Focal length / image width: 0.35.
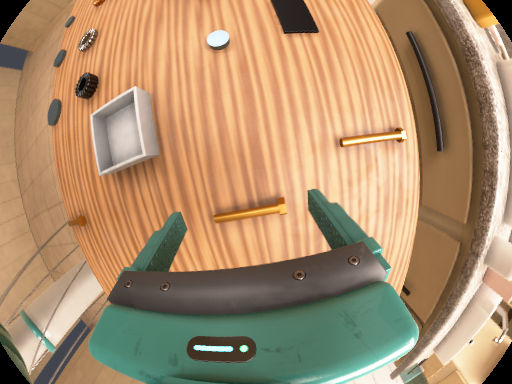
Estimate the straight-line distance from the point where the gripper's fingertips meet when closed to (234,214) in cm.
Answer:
5.8

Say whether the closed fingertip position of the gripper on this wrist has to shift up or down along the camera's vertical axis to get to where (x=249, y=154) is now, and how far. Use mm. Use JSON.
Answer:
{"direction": "up", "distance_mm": 60}

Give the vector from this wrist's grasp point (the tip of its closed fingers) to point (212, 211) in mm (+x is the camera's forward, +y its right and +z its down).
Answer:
(68, -44, 8)

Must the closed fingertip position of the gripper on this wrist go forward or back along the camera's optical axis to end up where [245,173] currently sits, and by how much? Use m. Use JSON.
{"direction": "forward", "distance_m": 0.058}

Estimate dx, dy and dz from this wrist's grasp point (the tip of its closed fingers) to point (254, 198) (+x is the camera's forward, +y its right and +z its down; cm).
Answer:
(6.5, 0.9, -0.9)

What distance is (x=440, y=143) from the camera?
28.7cm

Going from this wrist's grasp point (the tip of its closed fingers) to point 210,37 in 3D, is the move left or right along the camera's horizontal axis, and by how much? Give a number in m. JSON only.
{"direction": "left", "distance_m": 0.047}

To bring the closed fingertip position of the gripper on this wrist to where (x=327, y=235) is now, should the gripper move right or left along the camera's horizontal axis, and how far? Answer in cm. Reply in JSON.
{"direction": "right", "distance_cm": 5.7}

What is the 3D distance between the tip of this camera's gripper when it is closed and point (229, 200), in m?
0.07

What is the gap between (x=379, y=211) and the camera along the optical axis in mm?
222

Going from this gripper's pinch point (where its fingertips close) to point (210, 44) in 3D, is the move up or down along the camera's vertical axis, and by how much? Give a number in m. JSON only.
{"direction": "up", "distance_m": 0.198}

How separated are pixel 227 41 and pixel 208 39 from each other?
0.03 meters

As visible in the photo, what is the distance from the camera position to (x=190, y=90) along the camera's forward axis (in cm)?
18.5

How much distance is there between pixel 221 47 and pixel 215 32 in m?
0.03

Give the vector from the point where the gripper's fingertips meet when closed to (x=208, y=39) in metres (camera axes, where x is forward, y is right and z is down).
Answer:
(0.009, -0.049, -0.207)

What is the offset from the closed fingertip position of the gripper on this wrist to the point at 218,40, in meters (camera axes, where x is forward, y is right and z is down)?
(0.010, -0.036, -0.203)

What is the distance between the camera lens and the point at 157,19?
0.501ft

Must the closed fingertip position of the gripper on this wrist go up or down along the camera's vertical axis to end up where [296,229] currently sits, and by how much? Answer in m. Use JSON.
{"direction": "down", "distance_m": 0.032}

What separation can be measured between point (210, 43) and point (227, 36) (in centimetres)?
2.3

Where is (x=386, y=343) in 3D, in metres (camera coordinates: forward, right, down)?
(0.024, 0.032, 0.037)
